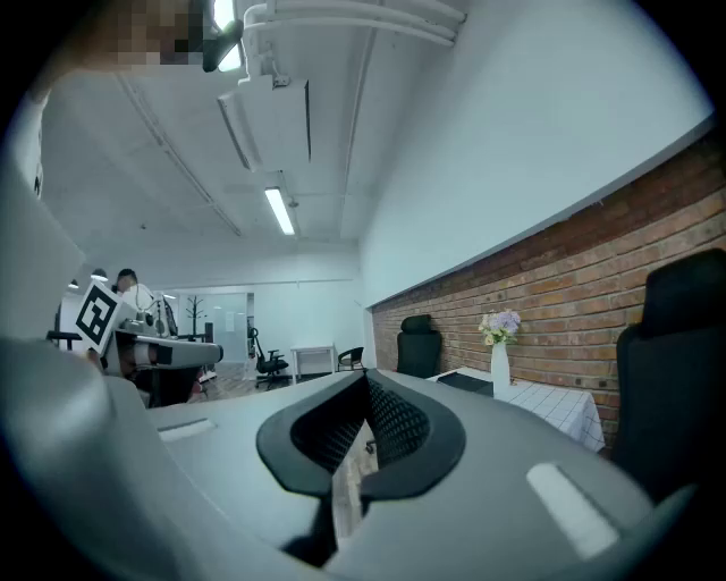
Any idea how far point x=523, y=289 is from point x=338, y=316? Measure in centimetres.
328.8 cm
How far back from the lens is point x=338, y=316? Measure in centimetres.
358.5 cm
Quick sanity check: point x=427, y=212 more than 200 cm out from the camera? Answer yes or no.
No
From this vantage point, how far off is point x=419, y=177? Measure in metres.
1.250 m
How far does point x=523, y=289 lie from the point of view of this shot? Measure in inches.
25.3 in
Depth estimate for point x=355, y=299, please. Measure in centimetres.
373.2 cm
